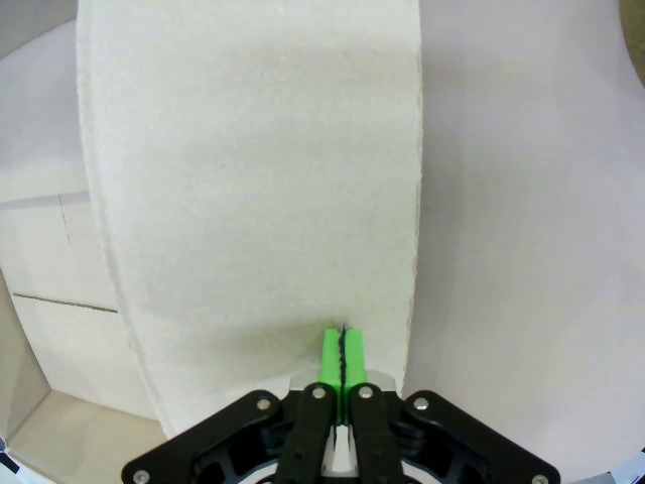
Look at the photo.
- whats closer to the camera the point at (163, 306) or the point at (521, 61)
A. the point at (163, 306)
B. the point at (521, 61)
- A
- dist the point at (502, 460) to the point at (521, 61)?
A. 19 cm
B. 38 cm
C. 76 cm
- A
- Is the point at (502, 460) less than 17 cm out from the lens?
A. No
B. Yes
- B
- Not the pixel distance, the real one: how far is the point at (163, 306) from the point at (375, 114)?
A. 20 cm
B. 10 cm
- B
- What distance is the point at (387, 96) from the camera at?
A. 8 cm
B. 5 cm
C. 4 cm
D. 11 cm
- D
